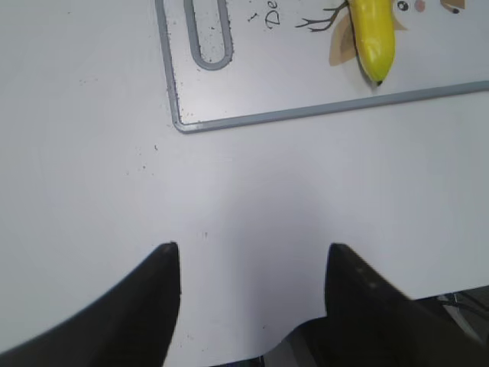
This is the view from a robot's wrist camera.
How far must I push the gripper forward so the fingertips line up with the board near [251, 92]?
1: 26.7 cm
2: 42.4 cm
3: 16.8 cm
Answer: 1
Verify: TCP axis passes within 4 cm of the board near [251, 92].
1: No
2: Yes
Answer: 2
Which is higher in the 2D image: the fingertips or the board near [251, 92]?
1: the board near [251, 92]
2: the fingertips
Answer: 1
